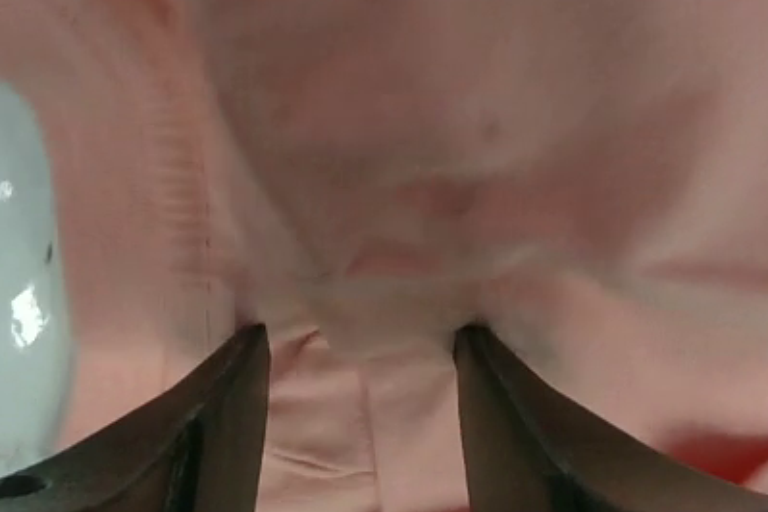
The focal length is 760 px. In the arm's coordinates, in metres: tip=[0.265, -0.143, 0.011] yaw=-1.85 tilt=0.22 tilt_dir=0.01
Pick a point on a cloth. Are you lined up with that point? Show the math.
Cloth: at (595, 70)
Where the gripper would land: (360, 337)
Gap right in the image ≈ 0.035 m
Gap up in the image ≈ 0.059 m
Image right, in the arm's axes = (cos(yaw), sin(yaw)) = (cos(-1.85), sin(-1.85)) = (-0.276, -0.961)
Image up, in the arm's axes = (-sin(yaw), cos(yaw)) = (0.961, -0.276)
Move = gap right × image right + gap up × image up = 0.035 × (-0.276, -0.961) + 0.059 × (0.961, -0.276) = (0.047, -0.050) m
New position = tip + move = (0.265, -0.143) + (0.047, -0.050) = (0.312, -0.193) m
Distance to move = √(0.047² + (-0.050)²) = 0.069 m
Lined up (within 0.02 m)? 0.069 ≥ 0.02, so no
